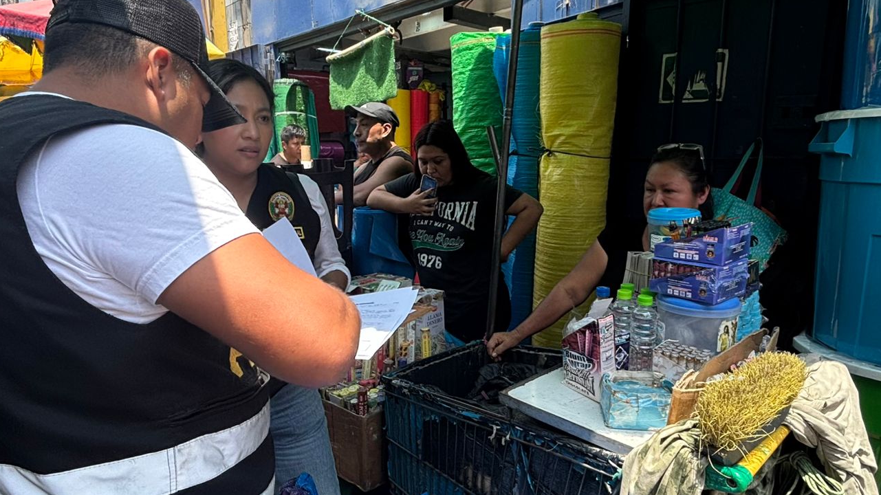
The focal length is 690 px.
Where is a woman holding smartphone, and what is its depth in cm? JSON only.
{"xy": [457, 229], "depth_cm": 233.5}
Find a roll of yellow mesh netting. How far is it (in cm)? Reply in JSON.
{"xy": [574, 146], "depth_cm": 244.0}
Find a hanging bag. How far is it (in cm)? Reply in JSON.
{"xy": [750, 210], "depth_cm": 197.5}
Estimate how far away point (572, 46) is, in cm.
234.4
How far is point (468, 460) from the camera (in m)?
1.25
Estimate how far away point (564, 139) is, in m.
2.45
